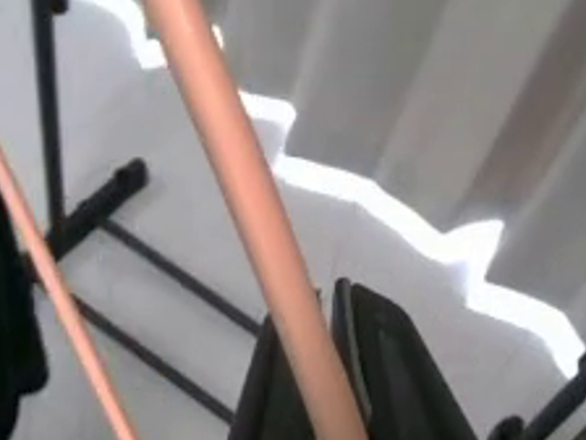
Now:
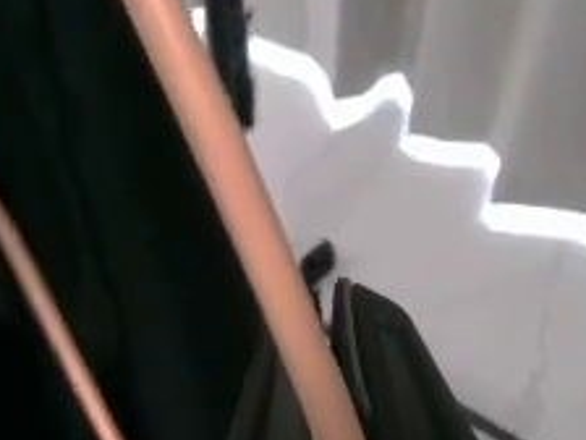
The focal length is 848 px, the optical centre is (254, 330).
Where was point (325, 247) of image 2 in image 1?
[138, 165]
